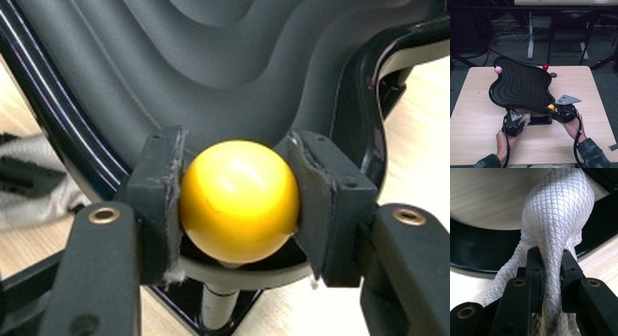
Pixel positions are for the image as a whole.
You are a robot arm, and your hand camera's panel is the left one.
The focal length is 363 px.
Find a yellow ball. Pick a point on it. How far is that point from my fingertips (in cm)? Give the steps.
Where the fingertips would meet: pixel (233, 164), depth ≈ 11.2 cm
Yellow ball: pixel (239, 202), depth ≈ 8.5 cm
Ahead = object depth - fingertip depth = 8.5 - 11.2 = -2.7 cm
Right of the fingertips ≈ -0.1 cm
Down from the fingertips ≈ 0.7 cm
Total distance = sqrt(ahead^2 + right^2 + down^2) = sqrt((-2.7)^2 + (-0.1)^2 + 0.7^2) = 2.8 cm
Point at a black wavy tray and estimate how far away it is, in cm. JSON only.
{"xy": [202, 43], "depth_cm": 16.5}
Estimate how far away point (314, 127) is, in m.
0.17
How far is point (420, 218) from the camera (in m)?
0.07
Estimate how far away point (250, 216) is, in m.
0.08
